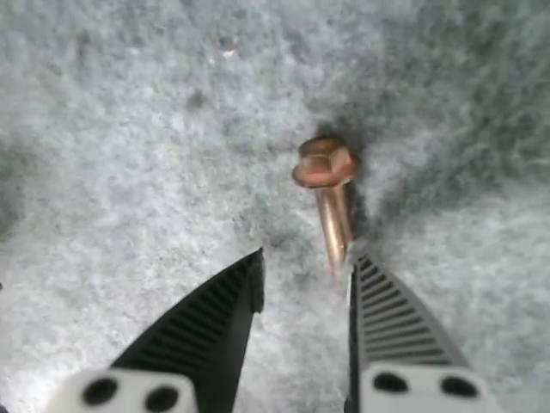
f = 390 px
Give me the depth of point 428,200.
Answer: Point 428,200 appears at a camera distance of 11.9 cm.
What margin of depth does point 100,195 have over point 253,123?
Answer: From the camera, point 100,195 is more distant than point 253,123 by 3.1 cm.
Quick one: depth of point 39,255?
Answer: Relative to the camera, point 39,255 sits at a depth of 18.2 cm.
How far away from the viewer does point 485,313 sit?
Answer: Point 485,313 has a depth from the camera of 13.2 cm.
